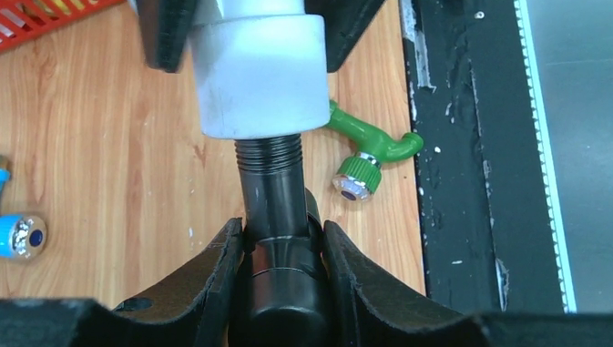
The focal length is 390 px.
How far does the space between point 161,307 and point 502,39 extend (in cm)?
43.5

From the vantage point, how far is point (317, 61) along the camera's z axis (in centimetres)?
10.2

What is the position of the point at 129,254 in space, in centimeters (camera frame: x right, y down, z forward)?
(-16.2, 7.4, 34.9)

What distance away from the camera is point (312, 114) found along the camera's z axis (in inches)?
4.02

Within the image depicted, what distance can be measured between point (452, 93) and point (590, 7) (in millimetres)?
180

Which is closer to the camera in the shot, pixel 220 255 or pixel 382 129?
pixel 220 255

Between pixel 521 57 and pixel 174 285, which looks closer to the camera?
pixel 174 285

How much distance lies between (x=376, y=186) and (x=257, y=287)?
0.270 meters

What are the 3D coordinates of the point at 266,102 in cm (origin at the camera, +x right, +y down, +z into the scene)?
(-1.0, -1.7, 9.6)

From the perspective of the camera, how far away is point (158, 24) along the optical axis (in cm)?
8.6

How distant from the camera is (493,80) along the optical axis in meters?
0.397

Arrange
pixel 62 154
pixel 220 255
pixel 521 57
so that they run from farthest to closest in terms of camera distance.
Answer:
pixel 521 57, pixel 62 154, pixel 220 255

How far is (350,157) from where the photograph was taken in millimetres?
350

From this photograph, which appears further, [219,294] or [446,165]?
[446,165]

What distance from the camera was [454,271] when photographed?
358mm

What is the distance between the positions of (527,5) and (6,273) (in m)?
0.573

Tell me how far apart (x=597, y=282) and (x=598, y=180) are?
0.095 meters

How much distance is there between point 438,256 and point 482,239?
0.043 m

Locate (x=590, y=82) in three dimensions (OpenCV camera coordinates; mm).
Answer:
(281, -90, 403)

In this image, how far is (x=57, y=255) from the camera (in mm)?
346

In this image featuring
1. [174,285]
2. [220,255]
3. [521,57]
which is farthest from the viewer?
[521,57]

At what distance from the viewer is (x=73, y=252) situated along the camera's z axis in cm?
34.7

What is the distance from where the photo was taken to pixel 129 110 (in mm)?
378
